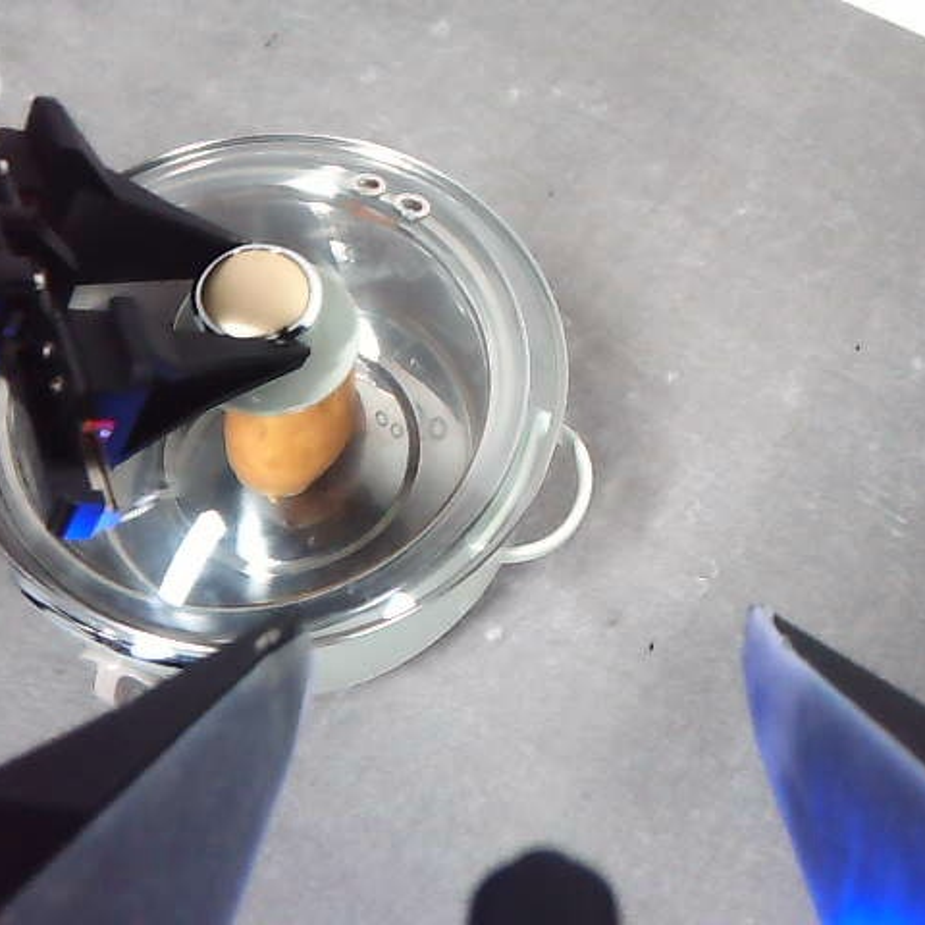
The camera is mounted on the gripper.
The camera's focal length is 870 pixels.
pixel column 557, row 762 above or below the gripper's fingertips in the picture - Below.
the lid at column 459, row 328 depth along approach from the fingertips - 29.0cm.
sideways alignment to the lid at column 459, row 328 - 3.2cm to the left.
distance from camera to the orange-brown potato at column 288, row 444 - 39.4cm.
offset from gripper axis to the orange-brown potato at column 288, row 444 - 10.9cm to the left / 6.4cm down.
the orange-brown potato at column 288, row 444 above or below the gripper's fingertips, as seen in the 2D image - Above.
